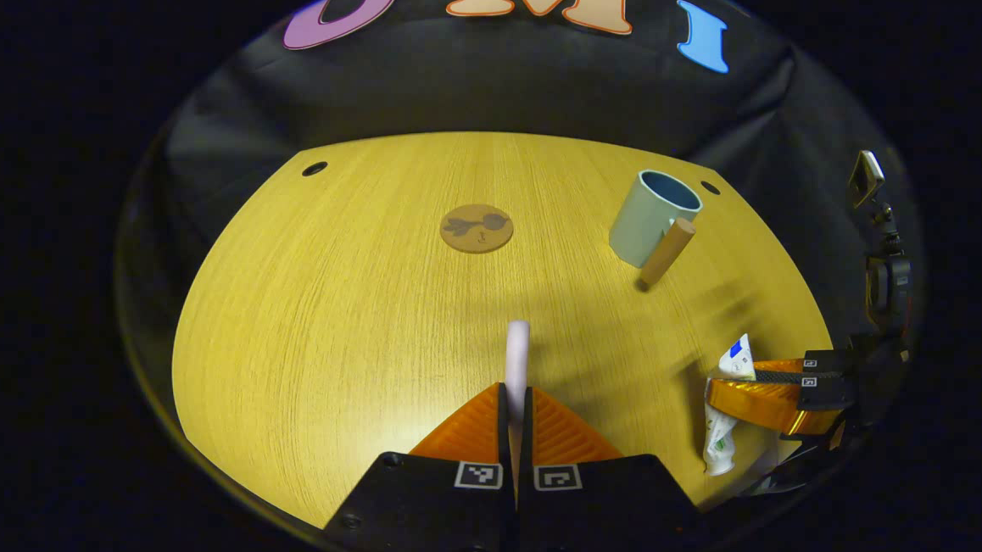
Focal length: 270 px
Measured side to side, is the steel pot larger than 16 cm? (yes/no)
I don't see any steel pot in this image.
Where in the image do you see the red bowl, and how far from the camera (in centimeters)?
No red bowl in view, so I can't say.
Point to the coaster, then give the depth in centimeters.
(477, 227), 26 cm
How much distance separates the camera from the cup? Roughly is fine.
Approx. 22 cm.
